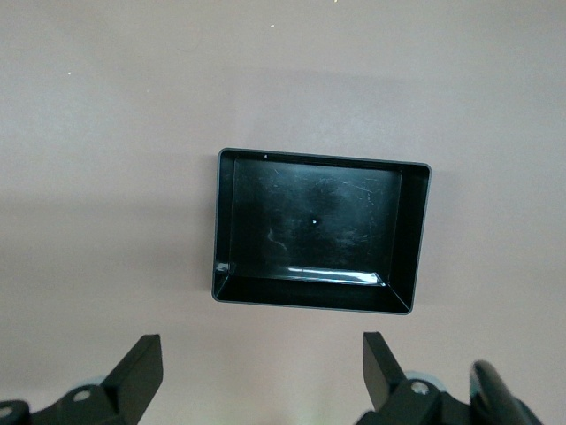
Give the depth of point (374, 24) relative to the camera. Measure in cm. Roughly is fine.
Looks like 57 centimetres.
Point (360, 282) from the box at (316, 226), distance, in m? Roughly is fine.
It comes to 0.13 metres.
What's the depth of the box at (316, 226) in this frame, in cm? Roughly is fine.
The camera is 63 centimetres from the box at (316, 226).
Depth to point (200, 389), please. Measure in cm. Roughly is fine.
It's roughly 67 centimetres from the lens.
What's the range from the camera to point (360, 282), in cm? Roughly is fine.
Approximately 64 centimetres.
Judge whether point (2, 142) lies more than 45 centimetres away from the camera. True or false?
True.
